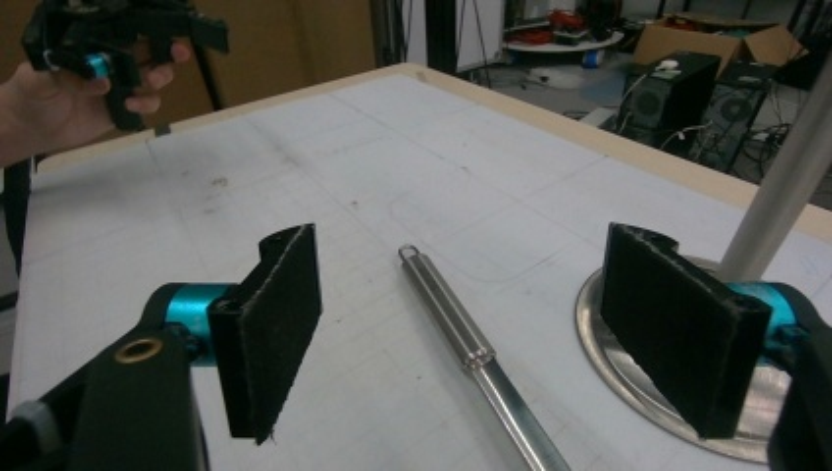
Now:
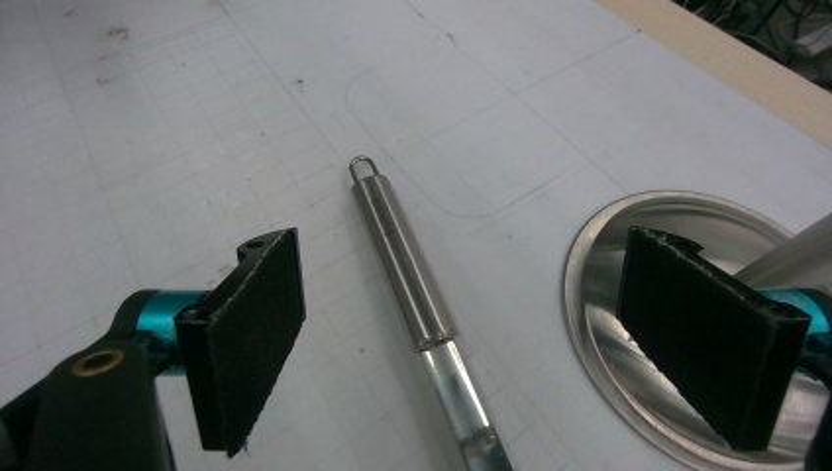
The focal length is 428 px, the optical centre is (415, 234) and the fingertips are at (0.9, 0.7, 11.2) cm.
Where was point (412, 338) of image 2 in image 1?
[459, 358]
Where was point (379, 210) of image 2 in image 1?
[423, 275]
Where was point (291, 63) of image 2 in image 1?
[347, 192]
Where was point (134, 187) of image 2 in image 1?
[233, 276]
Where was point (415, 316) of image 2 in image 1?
[459, 341]
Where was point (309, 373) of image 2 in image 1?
[378, 395]
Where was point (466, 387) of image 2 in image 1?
[510, 390]
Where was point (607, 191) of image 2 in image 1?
[600, 258]
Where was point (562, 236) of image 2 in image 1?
[570, 290]
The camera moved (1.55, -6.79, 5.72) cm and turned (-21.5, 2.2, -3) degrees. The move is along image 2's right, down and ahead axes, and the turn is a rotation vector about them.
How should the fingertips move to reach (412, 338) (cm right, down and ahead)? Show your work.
Same point in image 1: (459, 358)
Lens distortion: small
Corrected for the turn = (459, 358) rotated by (21.5, -2.2, 3) degrees = (439, 196)
Parallax in y = 196 − 338 = -142 px
Pixels from centre = 196 − 234 = -38 px
Depth = (focal length × move down − pixels from centre × move ahead) / parallax = (428 × (-6.79) − (-38) × 5.72) / (-142) = (-2906.12 − (-217.36)) / (-142) = -2688.76 / (-142) = 18.9 cm
Right of the camera = (x − centre x) × depth / focal length = (412 − 415) × 18.9 / 428 = -0.1 cm
Down from the camera = (y − centre y) × depth / focal length = (338 − 234) × 18.9 / 428 = 4.6 cm
Offset = (right, down, depth) − fingertips = (-0.1, 4.6, 18.9) − (0.9, 0.7, 11.2) = (-1.0, 3.9, 7.7) cm
Is that point where the fingertips would close? no
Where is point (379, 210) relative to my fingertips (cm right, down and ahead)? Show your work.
Same point in image 1: (423, 275)
Lens distortion: small
Corrected for the turn = (423, 275) rotated by (21.5, -2.2, 3) degrees = (408, 111)
Parallax in y = 111 − 210 = -99 px
Pixels from centre = 111 − 234 = -123 px
Depth = (focal length × move down − pixels from centre × move ahead) / parallax = (428 × (-6.79) − (-123) × 5.72) / (-99) = (-2906.12 − (-703.56)) / (-99) = -2202.56 / (-99) = 22.2 cm
Right of the camera = (x − centre x) × depth / focal length = (379 − 415) × 22.2 / 428 = -1.9 cm
Down from the camera = (y − centre y) × depth / focal length = (210 − 234) × 22.2 / 428 = -1.2 cm
Offset = (right, down, depth) − fingertips = (-1.9, -1.2, 22.2) − (0.9, 0.7, 11.2) = (-2.8, -1.9, 11.0) cm
Is that point where the fingertips would close? no
